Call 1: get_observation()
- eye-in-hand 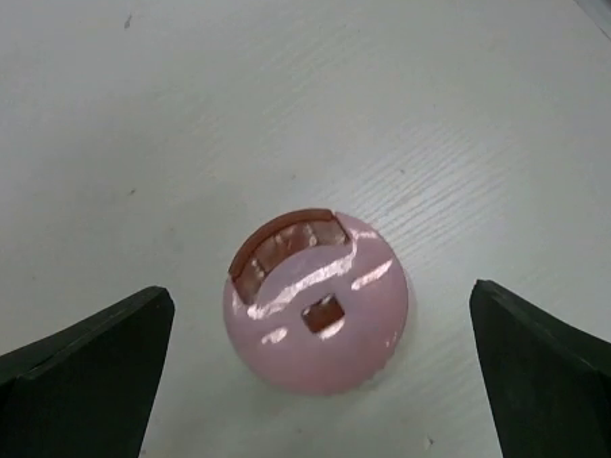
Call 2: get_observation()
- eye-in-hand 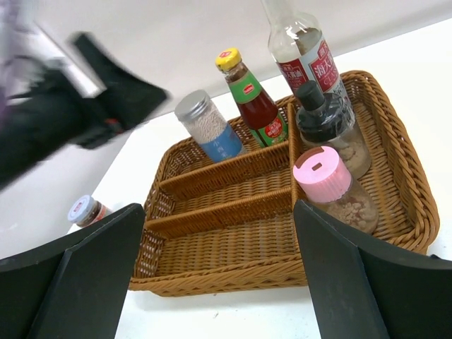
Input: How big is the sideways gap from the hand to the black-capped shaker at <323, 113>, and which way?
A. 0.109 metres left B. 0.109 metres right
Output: B
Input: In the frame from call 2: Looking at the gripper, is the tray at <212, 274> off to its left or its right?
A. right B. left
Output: B
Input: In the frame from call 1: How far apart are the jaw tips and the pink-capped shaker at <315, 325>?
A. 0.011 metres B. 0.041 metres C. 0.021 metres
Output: C
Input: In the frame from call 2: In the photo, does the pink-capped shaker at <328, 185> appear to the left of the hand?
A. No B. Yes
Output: A
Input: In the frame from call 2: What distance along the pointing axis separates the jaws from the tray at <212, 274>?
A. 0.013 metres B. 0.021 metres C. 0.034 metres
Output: C
